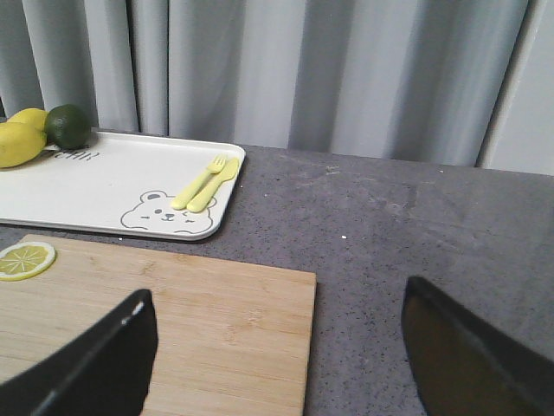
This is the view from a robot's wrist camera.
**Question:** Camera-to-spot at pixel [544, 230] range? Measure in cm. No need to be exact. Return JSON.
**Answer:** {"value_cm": 57}

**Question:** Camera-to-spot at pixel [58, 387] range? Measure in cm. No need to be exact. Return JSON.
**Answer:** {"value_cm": 7}

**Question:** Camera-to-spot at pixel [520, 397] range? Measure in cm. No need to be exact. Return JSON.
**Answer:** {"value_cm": 6}

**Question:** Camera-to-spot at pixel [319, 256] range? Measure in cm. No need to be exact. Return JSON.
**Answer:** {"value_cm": 50}

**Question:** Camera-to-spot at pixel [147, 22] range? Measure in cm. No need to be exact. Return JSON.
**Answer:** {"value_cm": 68}

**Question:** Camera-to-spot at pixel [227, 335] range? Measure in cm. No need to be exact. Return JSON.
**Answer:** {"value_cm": 37}

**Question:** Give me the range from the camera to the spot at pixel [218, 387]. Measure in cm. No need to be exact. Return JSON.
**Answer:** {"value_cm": 33}

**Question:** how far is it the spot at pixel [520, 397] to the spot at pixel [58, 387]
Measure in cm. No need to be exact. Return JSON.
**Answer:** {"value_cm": 7}

